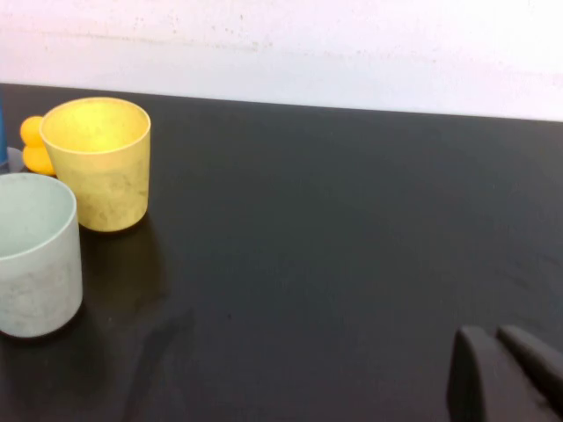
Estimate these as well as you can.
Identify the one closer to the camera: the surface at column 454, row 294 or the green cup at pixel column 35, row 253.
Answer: the green cup at pixel column 35, row 253
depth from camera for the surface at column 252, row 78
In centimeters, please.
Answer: 68.5 cm
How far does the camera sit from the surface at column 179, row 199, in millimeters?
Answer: 505 mm
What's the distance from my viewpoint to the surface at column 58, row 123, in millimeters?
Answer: 462 mm
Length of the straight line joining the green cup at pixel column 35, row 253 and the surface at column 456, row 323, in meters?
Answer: 0.312 m
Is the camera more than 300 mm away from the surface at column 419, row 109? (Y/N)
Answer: Y
